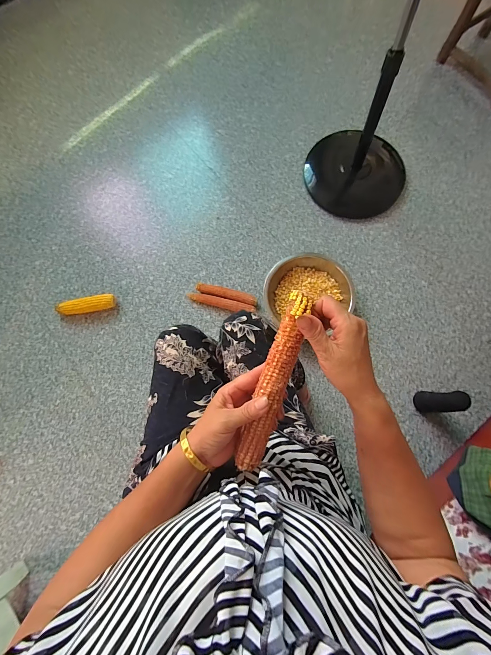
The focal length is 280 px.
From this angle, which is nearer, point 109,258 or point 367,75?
point 109,258

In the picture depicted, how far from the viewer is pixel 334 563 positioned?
20.9 centimetres

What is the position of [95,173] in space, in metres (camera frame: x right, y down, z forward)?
(-0.582, -0.598, 1.129)

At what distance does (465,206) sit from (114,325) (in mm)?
1319

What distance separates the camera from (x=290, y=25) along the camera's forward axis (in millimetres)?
1290

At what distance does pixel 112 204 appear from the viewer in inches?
43.01

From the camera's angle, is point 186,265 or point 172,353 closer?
point 172,353

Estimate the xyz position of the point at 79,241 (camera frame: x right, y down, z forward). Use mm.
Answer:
(-600, -309, 1051)

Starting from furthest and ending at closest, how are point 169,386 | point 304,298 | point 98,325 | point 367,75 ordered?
point 367,75 > point 98,325 > point 169,386 > point 304,298

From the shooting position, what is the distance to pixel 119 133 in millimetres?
1183

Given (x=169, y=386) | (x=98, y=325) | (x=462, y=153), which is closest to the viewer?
(x=169, y=386)

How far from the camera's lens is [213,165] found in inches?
44.42

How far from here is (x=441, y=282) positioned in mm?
964

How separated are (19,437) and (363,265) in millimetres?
1240

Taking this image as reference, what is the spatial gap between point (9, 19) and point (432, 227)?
2.16 metres

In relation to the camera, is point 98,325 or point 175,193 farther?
point 175,193

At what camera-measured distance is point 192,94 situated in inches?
47.85

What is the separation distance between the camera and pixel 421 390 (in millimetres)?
877

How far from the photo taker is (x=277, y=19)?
1307 mm

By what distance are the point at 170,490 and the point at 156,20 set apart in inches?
76.06

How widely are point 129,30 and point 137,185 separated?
84.5 cm

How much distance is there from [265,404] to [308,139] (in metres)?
1.18

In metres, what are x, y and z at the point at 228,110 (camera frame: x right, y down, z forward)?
(-0.068, -0.887, 1.177)
